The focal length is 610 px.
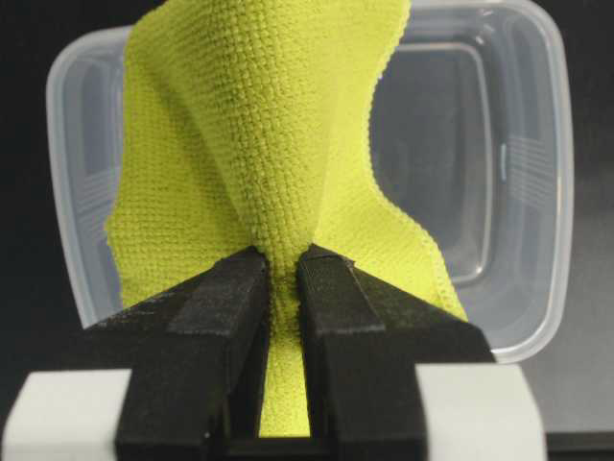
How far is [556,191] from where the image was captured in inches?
9.60

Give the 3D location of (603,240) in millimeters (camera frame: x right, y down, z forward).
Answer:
(159, 7, 314)

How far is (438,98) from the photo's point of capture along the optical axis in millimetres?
295

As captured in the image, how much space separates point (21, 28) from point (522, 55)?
235 millimetres

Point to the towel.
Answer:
[260,144]

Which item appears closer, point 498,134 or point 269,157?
point 269,157

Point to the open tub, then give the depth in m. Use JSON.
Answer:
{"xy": [480, 173], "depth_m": 0.298}

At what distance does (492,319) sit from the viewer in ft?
0.975

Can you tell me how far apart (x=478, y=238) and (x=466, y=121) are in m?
0.059

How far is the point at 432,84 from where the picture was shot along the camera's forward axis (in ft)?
0.965

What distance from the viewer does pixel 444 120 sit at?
0.972 feet

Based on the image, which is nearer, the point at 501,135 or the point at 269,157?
the point at 269,157

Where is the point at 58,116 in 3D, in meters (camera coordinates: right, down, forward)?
(-0.099, -0.046, 0.254)

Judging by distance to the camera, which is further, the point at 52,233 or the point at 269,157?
the point at 52,233

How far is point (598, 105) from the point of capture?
300 millimetres

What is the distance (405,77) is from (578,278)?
14.0 centimetres

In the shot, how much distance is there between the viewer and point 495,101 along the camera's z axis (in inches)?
11.27

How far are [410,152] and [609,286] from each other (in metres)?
0.129

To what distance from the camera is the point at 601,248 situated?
315 millimetres
